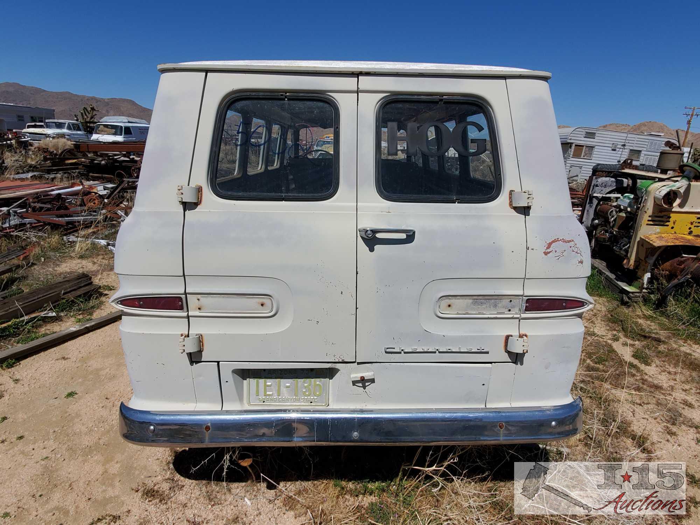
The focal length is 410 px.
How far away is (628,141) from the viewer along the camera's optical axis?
2550 cm

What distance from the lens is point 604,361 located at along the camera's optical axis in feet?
14.0

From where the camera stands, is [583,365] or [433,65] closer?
[433,65]

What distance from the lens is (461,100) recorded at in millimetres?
2111

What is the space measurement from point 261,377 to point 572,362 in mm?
1653

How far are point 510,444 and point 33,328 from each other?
5157 millimetres

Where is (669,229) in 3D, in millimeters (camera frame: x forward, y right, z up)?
(5574, 4328, 453)

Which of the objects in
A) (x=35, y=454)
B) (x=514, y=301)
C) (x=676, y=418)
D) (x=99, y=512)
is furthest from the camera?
(x=676, y=418)

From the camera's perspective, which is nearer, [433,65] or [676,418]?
[433,65]

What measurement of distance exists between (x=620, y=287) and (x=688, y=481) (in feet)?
11.8

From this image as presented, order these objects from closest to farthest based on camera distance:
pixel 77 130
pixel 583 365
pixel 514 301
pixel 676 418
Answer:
pixel 514 301, pixel 676 418, pixel 583 365, pixel 77 130

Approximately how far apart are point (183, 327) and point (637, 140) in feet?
103

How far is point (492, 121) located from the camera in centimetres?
212

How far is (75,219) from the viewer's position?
26.6 feet

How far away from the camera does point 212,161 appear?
2068 mm

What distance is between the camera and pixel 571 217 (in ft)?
7.02

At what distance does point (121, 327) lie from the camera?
6.87 ft

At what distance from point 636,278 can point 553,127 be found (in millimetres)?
4918

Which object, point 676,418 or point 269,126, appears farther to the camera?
point 676,418

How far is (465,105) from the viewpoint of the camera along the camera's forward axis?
214 centimetres

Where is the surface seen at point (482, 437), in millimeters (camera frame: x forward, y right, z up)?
(2111, 683, -900)

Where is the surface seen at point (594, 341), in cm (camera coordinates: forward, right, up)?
(475, 283, -91)

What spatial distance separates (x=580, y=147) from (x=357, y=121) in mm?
26955
